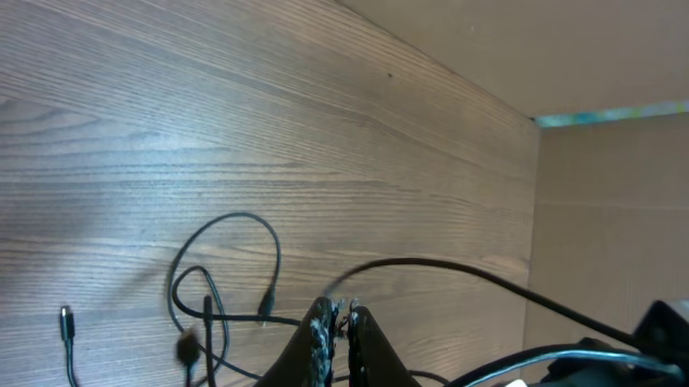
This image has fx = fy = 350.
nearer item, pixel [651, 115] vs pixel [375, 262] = Pixel [375, 262].
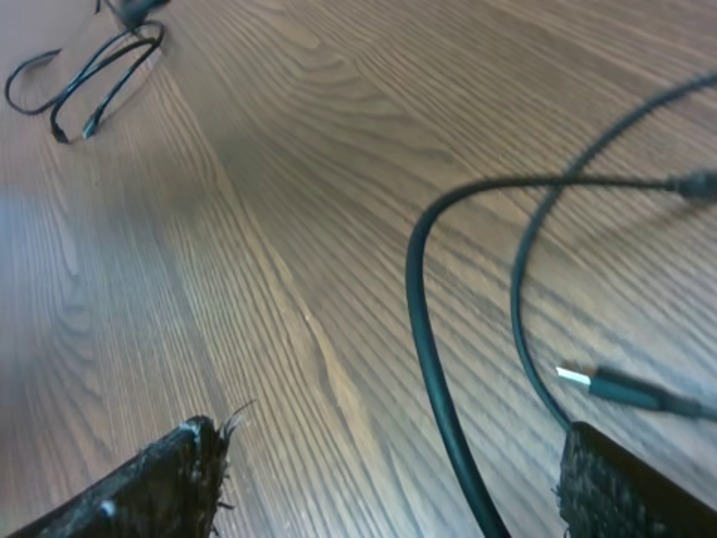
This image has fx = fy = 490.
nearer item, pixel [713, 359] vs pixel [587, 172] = Pixel [713, 359].
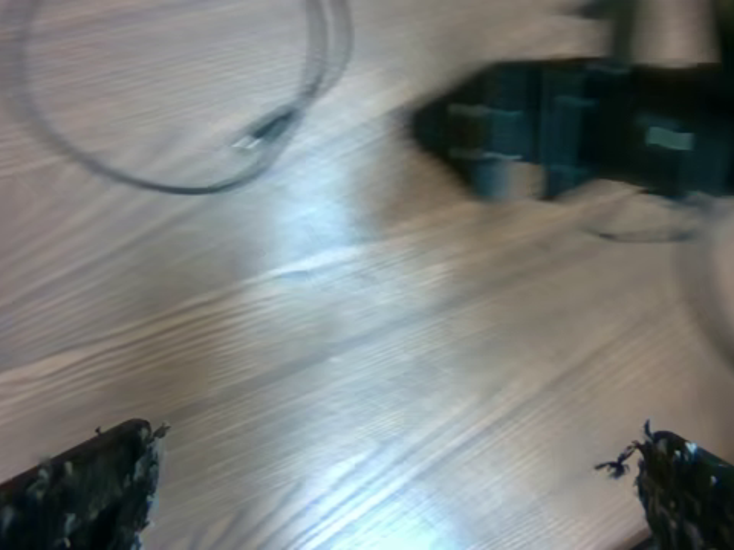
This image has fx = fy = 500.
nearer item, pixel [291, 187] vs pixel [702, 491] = Pixel [702, 491].
